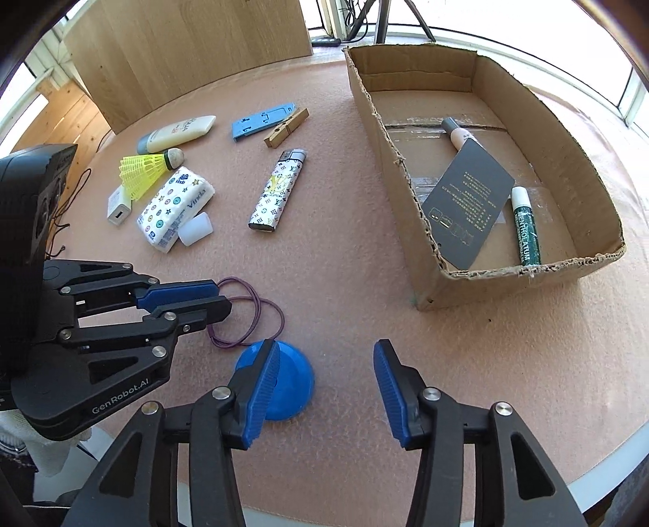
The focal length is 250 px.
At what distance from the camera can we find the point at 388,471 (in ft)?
0.38

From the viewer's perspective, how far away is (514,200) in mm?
135

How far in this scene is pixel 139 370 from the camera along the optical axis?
0.08m

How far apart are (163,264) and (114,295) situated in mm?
91

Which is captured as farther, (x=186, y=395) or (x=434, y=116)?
(x=434, y=116)

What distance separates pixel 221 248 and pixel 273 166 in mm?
88

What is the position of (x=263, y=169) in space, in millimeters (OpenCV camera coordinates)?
(-57, -102, 207)

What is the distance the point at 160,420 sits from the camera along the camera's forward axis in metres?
0.06

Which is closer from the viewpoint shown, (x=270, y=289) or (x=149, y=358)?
(x=149, y=358)

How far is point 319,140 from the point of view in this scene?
0.21 m

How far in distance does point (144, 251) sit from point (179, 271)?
0.224 ft

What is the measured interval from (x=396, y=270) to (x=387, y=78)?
0.729ft

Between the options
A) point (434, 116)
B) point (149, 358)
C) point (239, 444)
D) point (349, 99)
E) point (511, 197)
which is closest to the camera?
point (239, 444)

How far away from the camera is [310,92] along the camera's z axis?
24.4cm

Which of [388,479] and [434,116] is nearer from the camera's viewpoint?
[388,479]

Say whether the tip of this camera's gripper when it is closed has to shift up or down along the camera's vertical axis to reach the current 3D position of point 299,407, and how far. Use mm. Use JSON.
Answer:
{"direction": "down", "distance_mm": 33}

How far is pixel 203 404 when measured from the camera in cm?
6.8

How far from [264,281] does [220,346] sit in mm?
55

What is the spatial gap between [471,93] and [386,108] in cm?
12.7

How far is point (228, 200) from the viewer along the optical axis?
0.20m

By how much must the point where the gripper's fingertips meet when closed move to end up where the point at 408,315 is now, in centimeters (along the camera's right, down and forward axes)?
(4.9, -1.6, 1.6)

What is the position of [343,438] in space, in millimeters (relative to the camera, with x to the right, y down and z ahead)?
(11, 94, 128)

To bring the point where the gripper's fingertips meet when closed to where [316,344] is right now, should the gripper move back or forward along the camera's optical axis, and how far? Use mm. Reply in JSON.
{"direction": "forward", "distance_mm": 21}

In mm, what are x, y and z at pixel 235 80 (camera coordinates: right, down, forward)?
(-160, -356, 315)

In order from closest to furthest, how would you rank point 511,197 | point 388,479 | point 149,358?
1. point 149,358
2. point 388,479
3. point 511,197

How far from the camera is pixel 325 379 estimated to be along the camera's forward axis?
0.466 ft

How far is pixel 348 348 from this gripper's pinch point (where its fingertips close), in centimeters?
2.1
